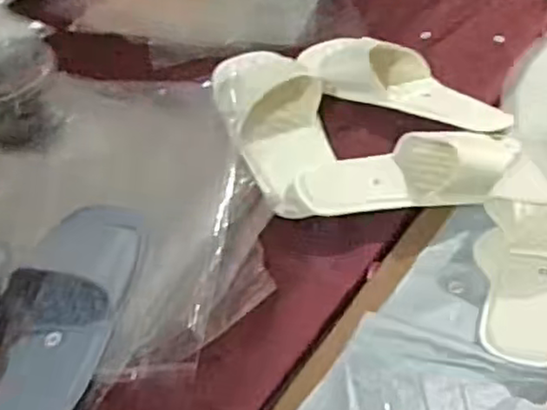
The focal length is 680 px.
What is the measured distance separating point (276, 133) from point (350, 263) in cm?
19.7

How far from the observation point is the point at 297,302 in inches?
25.06

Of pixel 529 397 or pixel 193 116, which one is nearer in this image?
pixel 529 397

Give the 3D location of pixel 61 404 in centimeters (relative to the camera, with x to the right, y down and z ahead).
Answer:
(-16.8, 15.9, 57.2)

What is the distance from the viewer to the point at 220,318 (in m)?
0.609

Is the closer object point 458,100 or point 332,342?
point 332,342

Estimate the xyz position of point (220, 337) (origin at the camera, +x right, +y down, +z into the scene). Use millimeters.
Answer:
(-44, 114, 603)

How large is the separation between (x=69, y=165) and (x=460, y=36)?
54.6 centimetres

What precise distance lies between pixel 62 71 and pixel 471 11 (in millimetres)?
556

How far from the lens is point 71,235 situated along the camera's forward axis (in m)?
0.702

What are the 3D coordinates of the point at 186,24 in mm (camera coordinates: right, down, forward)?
(-127, -267, 1010)

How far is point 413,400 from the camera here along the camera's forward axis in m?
0.568

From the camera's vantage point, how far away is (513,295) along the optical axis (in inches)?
23.92

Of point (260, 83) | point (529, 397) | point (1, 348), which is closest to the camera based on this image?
point (529, 397)

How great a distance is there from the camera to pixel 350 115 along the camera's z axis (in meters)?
0.812

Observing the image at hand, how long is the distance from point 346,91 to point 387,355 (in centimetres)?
34.6

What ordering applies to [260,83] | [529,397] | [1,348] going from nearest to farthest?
[529,397], [1,348], [260,83]

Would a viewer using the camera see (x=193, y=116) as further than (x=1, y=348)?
Yes

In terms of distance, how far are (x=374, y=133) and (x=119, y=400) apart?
1.364 ft

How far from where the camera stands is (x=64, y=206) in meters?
0.754

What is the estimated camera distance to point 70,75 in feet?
2.755

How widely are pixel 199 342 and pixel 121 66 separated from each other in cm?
41.3

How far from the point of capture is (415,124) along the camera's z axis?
2.667ft
